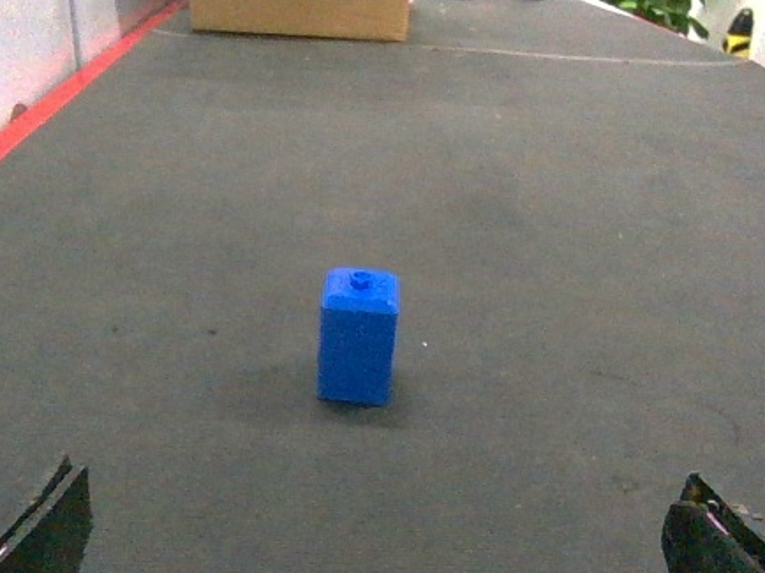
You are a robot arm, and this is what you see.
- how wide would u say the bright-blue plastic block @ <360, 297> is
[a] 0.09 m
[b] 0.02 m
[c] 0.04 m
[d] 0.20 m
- [c]
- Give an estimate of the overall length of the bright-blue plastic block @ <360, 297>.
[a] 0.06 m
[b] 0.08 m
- [b]
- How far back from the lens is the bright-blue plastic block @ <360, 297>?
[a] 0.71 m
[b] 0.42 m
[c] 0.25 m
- [b]
